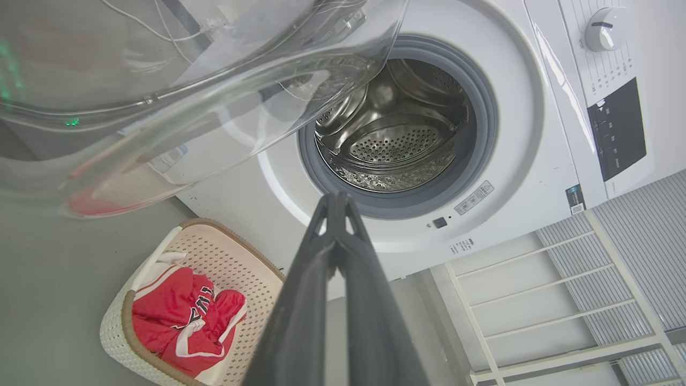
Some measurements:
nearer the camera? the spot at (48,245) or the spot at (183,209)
The spot at (48,245).
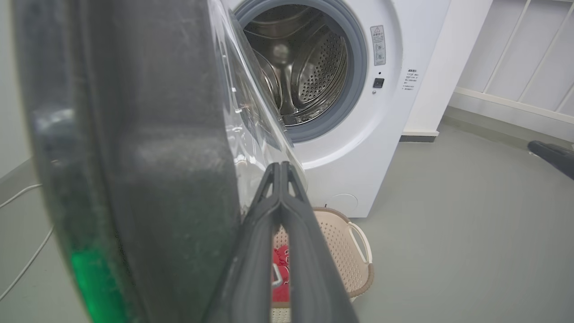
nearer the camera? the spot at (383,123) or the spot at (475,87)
The spot at (383,123).
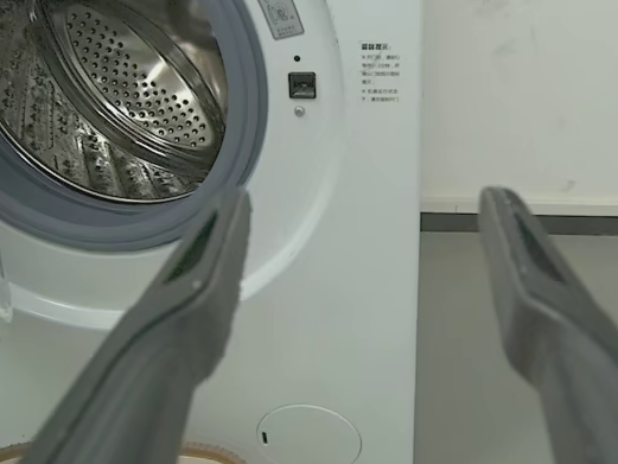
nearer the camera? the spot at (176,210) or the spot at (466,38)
The spot at (176,210).
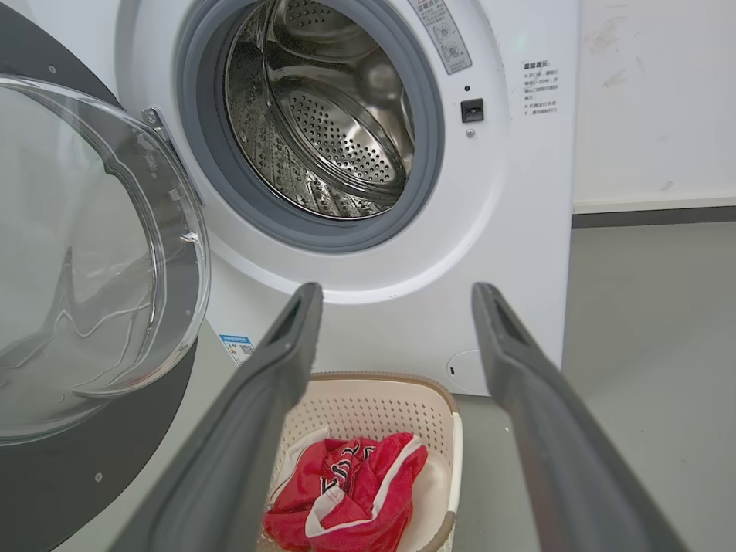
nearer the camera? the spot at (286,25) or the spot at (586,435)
The spot at (586,435).
